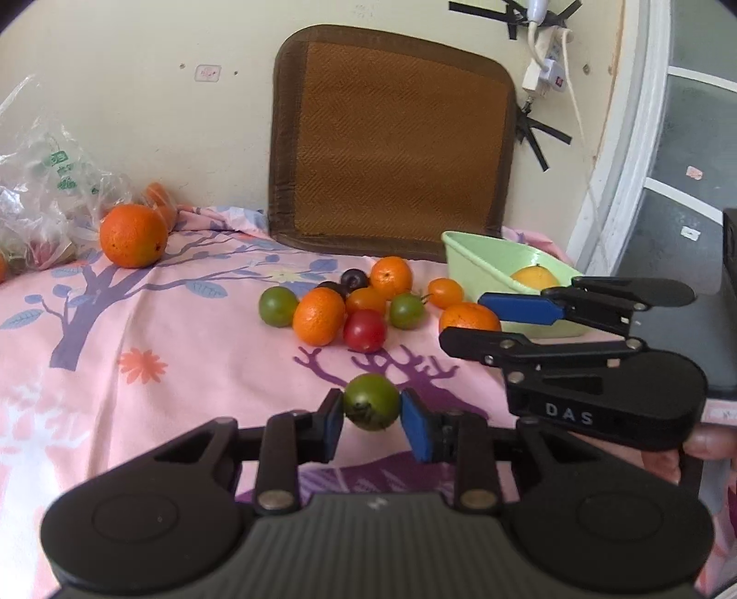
**I'd like to know which is nearer the camera: the light green basket located at x=482, y=263 or the green tomato located at x=372, y=402. Format: JSON**
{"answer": "green tomato"}

**Quick check: width of the green tomato located at x=372, y=402? (in metres) Format: JSON**
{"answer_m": 0.026}

